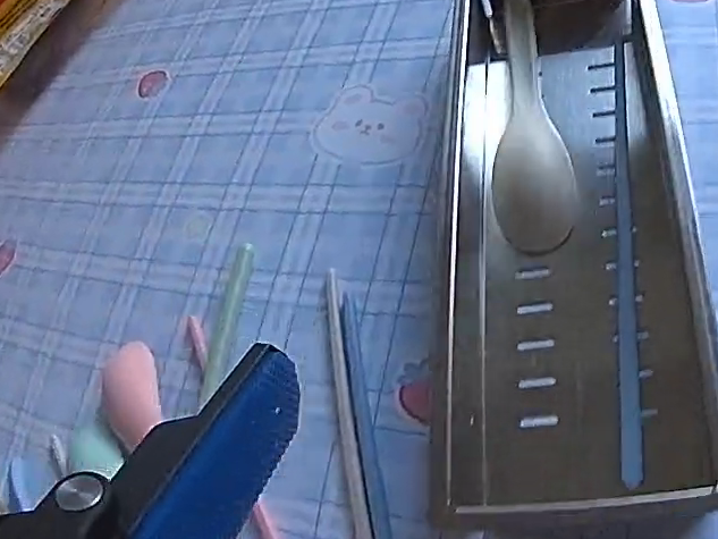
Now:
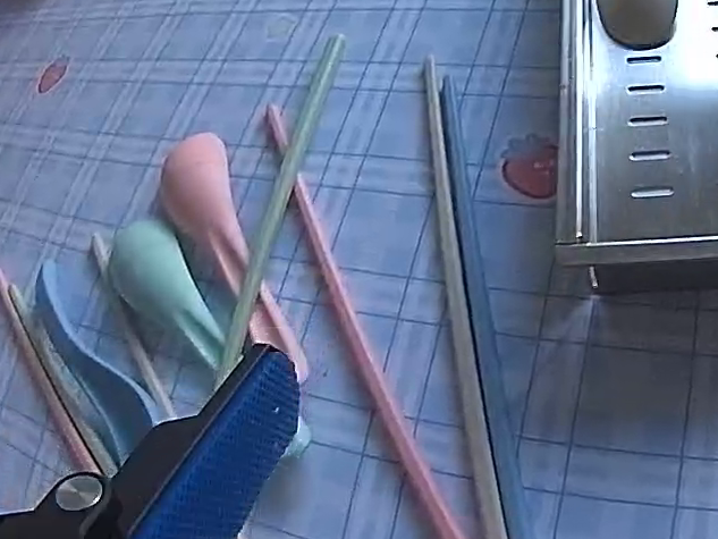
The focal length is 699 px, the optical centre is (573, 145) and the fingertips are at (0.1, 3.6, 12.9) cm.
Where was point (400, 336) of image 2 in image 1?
out of view
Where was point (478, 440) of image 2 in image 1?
out of view
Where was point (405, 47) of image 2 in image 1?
[309, 255]
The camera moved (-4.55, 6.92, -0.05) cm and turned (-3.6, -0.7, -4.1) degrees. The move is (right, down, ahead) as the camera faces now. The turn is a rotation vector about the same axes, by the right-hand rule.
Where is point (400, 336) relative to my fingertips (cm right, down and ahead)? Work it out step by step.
Same point in image 1: out of view, so can't triangulate
Depth ≈ 23.4 cm
Right of the camera ≈ -6.1 cm
Down from the camera ≈ 6.7 cm
From the fingertips = (right, down, depth) − fingertips = (-6.1, 6.7, 23.4) − (0.1, 3.6, 12.9) = (-6.2, 3.1, 10.5) cm
Would the fingertips close on that exact spot? no
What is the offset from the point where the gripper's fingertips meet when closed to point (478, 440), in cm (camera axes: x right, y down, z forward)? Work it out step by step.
Same point in image 1: out of view, so can't triangulate
Depth ≈ 20.3 cm
Right of the camera ≈ -3.0 cm
Down from the camera ≈ 9.2 cm
From the fingertips = (right, down, depth) − fingertips = (-3.0, 9.2, 20.3) − (0.1, 3.6, 12.9) = (-3.1, 5.6, 7.4) cm
Would the fingertips close on that exact spot? no
